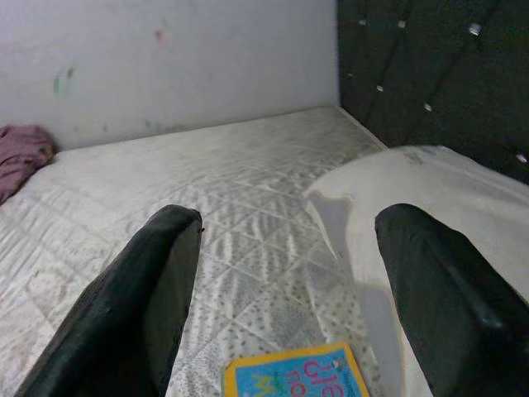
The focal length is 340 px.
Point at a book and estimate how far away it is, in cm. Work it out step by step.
Location: (297, 377)
Edges: (225, 369), (359, 369)
Apparent size = 359 - 225 = 134 px
Real size ≈ 19.2 cm
Depth = focal length × real size / apparent size = 340 × 19.2 / 134 = 48.7 cm
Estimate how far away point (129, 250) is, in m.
0.072
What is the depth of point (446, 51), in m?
0.681
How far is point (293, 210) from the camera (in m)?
0.826
